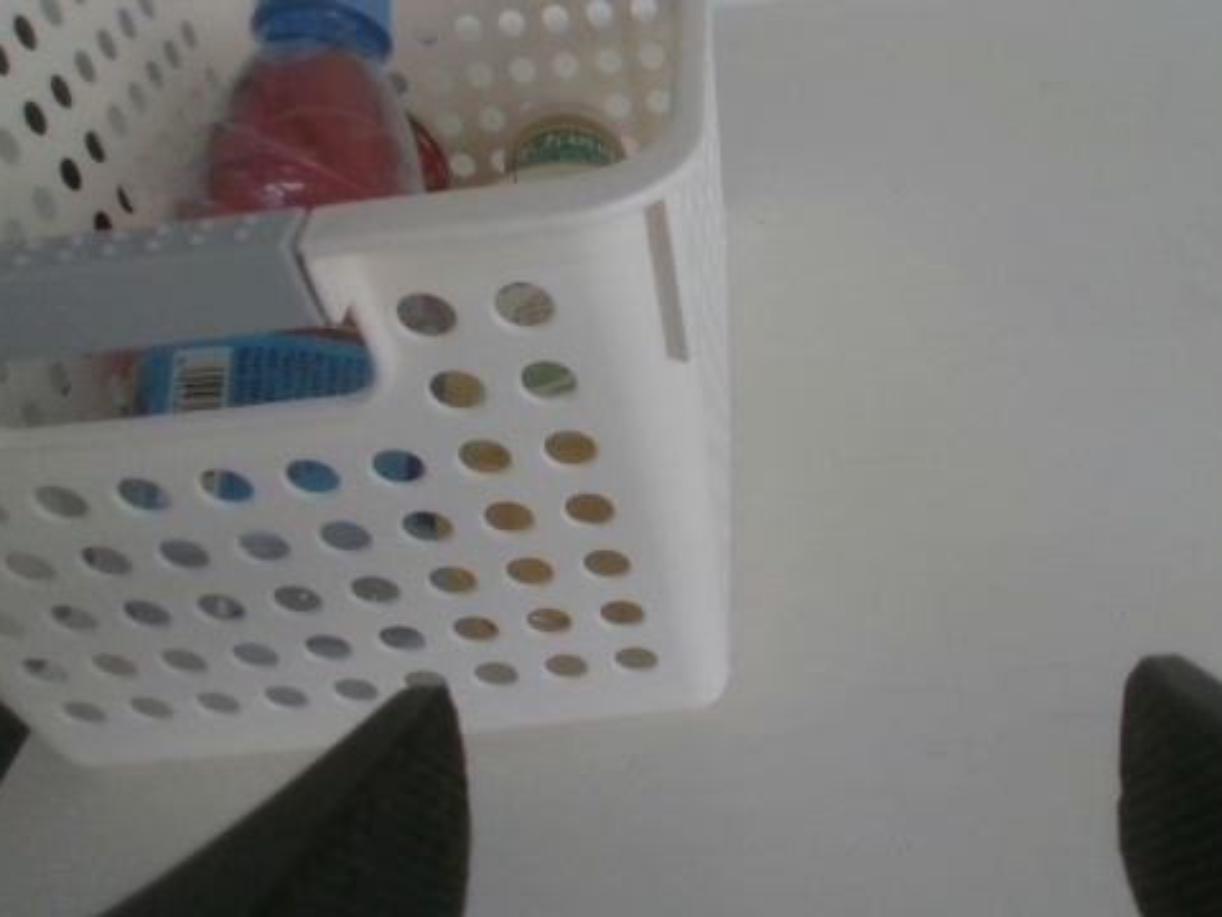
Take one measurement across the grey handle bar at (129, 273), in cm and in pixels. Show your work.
True size ≈ 1.8 cm
Endpoints: (125, 233), (138, 347)
Size in the image = √((138 − 125)² + (347 − 233)²) = 115 px
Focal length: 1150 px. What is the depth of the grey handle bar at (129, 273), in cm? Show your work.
Depth = focal length × true size ÷ size in the image = 1150 × 1.8 ÷ 115 = 18.0 cm
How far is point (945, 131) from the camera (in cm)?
46.4
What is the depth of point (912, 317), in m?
0.37
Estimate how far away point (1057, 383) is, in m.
0.34
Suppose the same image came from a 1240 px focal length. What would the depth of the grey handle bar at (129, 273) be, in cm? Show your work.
Depth = focal length × true size ÷ size in the image = 1240 × 1.8 ÷ 115 = 19.4 cm
